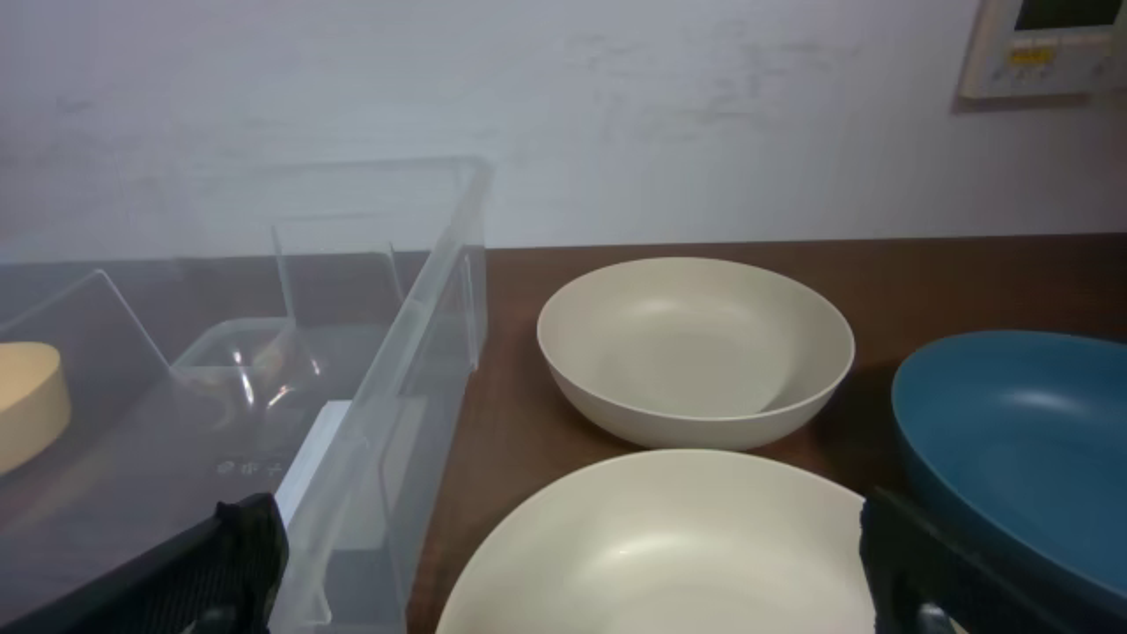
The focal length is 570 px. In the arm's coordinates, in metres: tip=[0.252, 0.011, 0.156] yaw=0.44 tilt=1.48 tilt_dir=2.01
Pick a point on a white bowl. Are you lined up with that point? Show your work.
White bowl: at (698, 349)
Spot straight below the gripper: below the picture
Gap right in the picture ≈ 0.097 m
Gap up in the picture ≈ 0.300 m
Picture right, in the arm's axes = (cos(yaw), sin(yaw)) = (cos(0.44), sin(0.44)) = (0.905, 0.426)
Picture up, in the arm's axes = (-sin(yaw), cos(yaw)) = (-0.426, 0.905)
Move = gap right · picture right + gap up · picture up = 0.097 · (0.905, 0.426) + 0.300 · (-0.426, 0.905) = (-0.040, 0.313) m
Target = tip + move = (0.252, 0.011) + (-0.040, 0.313) = (0.212, 0.324) m
Length of the move = √((-0.040)² + 0.313²) = 0.316 m
Lined up (within 0.02 m)? 0.316 ≥ 0.02, so no
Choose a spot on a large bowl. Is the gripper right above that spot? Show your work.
Large bowl: at (1008, 397)
Spot straight below the gripper: below the picture
Gap right in the picture ≈ 0.270 m
Gap up in the picture ≈ 0.215 m
Picture right, in the arm's axes = (cos(yaw), sin(yaw)) = (cos(0.44), sin(0.44)) = (0.905, 0.426)
Picture up, in the arm's axes = (-sin(yaw), cos(yaw)) = (-0.426, 0.905)
Move = gap right · picture right + gap up · picture up = 0.270 · (0.905, 0.426) + 0.215 · (-0.426, 0.905) = (0.153, 0.310) m
Target = tip + move = (0.252, 0.011) + (0.153, 0.310) = (0.405, 0.321) m
Length of the move = √(0.153² + 0.310²) = 0.346 m
Lined up (within 0.02 m)? 0.346 ≥ 0.02, so no
